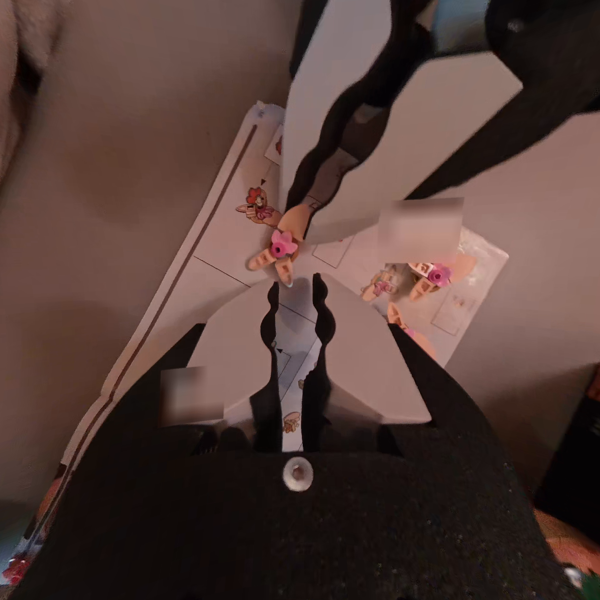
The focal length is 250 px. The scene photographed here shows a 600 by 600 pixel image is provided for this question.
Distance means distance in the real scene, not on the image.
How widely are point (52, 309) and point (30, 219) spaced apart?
5.2cm

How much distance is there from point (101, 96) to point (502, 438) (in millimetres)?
321

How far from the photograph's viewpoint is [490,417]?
0.537ft

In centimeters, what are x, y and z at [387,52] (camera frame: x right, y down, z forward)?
(2.7, -7.8, 7.9)

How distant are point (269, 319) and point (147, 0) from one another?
194mm

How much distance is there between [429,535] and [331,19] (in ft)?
0.456

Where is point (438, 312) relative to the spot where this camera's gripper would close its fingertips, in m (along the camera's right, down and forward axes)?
(0.089, 0.018, 0.015)

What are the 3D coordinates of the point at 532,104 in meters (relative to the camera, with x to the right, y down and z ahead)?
(0.061, -0.051, 0.066)

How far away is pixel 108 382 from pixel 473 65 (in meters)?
0.214

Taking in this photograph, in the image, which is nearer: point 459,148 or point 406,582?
point 406,582

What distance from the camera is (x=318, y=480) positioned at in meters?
0.049

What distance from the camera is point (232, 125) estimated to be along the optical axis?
5.78 inches

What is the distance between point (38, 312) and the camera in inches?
5.77

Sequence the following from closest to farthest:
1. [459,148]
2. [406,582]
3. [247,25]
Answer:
[406,582] < [459,148] < [247,25]

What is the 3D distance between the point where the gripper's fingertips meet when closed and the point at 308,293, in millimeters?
14

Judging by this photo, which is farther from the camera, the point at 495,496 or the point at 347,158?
the point at 347,158

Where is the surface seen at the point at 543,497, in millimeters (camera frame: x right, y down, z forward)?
(158, 128, 163)

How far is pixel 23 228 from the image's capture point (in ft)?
0.472

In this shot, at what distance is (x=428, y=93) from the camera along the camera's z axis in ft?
0.250

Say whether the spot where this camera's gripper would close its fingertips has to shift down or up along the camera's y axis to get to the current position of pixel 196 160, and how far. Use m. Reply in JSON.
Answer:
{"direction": "up", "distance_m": 0.071}

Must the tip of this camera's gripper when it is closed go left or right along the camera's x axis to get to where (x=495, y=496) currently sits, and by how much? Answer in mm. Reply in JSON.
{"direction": "right", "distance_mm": 40}

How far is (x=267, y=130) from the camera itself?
14.7cm

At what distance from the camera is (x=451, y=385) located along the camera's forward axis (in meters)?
0.072

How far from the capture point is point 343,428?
7.1 cm

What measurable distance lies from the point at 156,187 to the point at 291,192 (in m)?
0.085

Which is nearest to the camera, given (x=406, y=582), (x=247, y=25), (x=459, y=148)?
(x=406, y=582)

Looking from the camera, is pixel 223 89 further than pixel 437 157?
Yes
